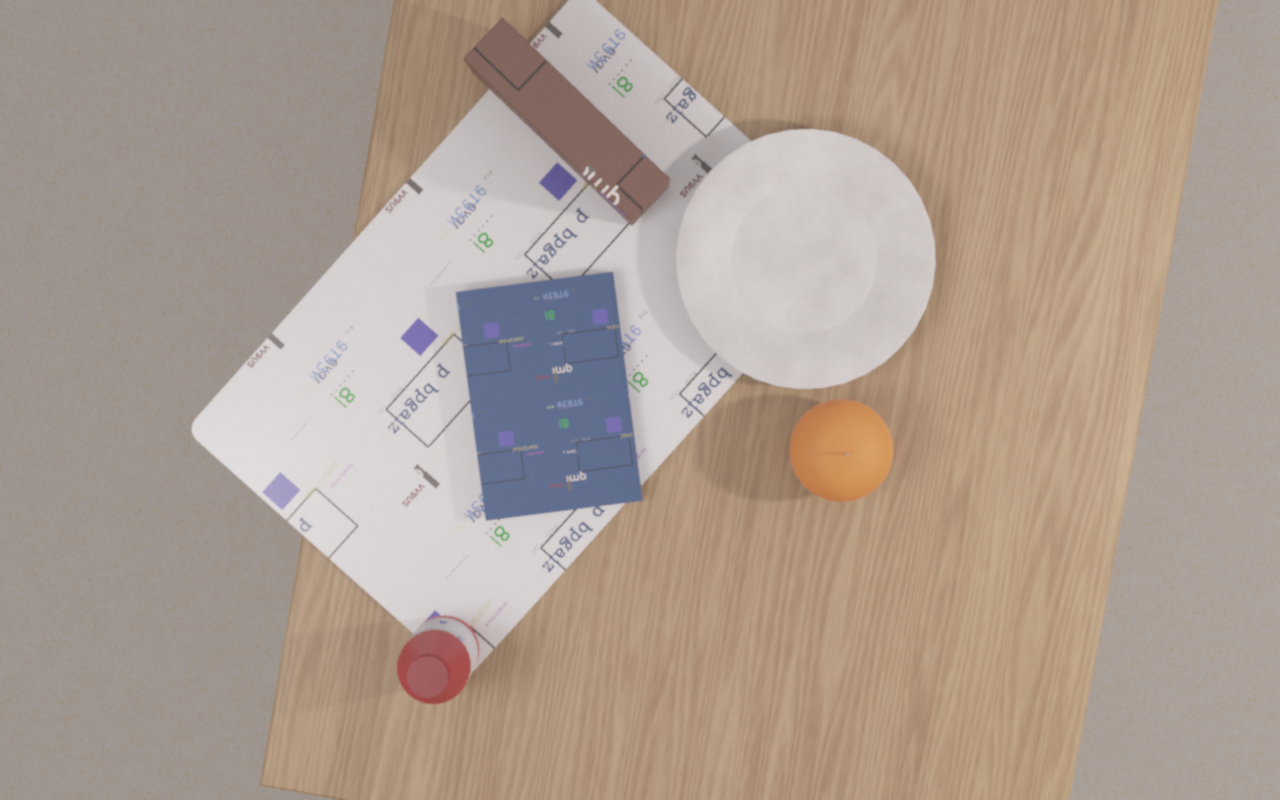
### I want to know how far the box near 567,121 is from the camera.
Roughly 1.48 m

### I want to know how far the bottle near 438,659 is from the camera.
Roughly 1.46 m

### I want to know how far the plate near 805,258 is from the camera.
Roughly 1.57 m

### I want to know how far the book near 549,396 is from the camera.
Roughly 1.56 m

